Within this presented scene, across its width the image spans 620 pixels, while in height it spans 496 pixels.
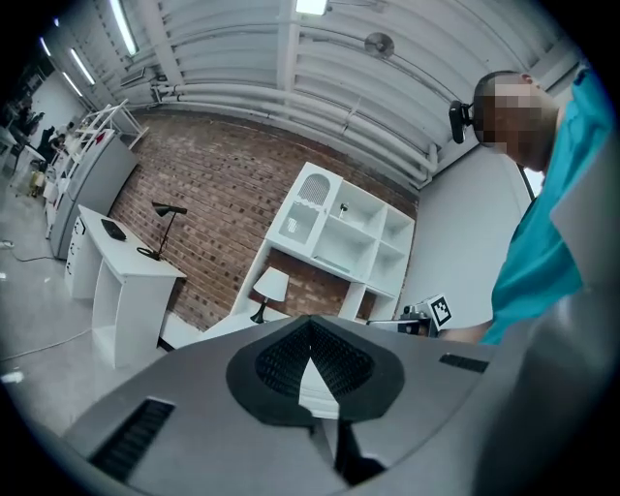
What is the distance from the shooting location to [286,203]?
911 millimetres

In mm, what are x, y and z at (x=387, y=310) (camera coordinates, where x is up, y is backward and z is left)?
(-471, -954, -578)

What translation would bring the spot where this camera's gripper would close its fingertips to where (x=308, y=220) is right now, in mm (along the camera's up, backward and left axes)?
(230, -862, 7)

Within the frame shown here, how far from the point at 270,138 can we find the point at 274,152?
0.778ft

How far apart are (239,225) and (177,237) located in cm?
60.8

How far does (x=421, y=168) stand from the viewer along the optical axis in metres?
1.281

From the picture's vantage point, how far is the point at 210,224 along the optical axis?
1.124 m

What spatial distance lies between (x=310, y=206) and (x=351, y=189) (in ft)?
1.292

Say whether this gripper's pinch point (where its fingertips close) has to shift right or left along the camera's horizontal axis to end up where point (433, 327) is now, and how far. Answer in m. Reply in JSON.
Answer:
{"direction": "right", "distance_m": 0.247}

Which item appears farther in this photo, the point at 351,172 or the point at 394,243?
the point at 351,172

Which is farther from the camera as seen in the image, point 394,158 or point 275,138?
point 275,138

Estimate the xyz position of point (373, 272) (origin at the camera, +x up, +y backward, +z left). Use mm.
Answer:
(-220, -1160, -546)

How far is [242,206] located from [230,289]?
27.60 inches

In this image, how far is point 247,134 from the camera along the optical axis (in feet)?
4.393

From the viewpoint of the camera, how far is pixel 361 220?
48.40 inches

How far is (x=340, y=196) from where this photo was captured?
3.863ft

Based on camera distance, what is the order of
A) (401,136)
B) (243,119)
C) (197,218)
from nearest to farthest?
1. (197,218)
2. (401,136)
3. (243,119)

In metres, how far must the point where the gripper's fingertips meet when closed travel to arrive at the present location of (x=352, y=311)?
0.923

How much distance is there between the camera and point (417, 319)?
24.2 centimetres

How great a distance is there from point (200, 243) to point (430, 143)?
2548 millimetres

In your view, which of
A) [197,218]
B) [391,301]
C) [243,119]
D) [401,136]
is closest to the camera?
[391,301]

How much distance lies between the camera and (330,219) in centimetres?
99.2

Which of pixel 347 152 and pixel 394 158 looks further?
pixel 347 152

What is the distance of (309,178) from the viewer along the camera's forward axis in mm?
982

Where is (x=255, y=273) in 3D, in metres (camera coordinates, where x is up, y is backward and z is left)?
(-0.185, -0.958, 0.362)

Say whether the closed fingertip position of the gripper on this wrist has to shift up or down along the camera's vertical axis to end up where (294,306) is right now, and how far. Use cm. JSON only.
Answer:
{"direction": "down", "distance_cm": 42.2}

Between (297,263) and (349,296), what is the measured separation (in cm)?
47.9
